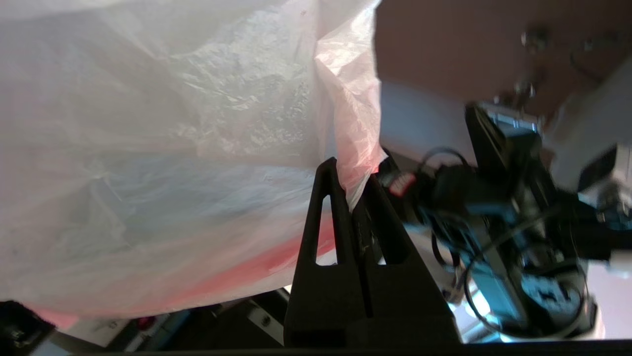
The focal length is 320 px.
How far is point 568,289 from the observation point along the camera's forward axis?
340 millimetres

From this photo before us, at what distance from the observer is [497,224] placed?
12.72 inches

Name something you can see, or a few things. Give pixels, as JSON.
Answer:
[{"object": "new bag", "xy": [148, 148]}]

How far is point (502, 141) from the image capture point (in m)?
0.310

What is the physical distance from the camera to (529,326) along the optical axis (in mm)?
379

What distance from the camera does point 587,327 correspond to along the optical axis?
35.6 centimetres

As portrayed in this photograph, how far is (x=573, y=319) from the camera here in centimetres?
35.7

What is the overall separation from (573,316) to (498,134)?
23.0 centimetres

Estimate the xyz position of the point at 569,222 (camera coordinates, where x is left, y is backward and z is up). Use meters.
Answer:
(-0.246, -0.310, -0.039)

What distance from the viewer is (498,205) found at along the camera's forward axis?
1.012ft

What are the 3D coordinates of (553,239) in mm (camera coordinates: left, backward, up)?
(-241, -324, -58)

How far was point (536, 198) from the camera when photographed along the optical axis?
1.013 ft
